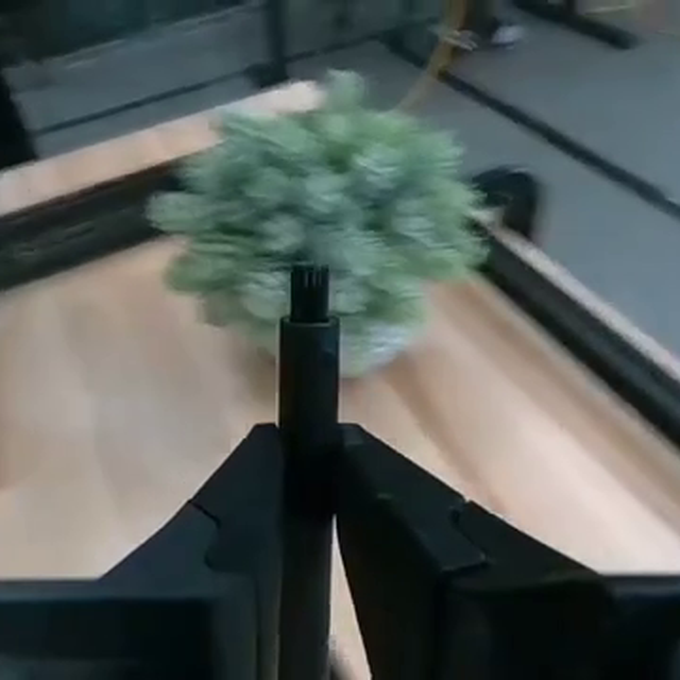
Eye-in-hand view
Query: Tell me how far the end effector's fingertips are from the black pen seen at (306, 359). (in cm)
Result: The gap is 1.8 centimeters.
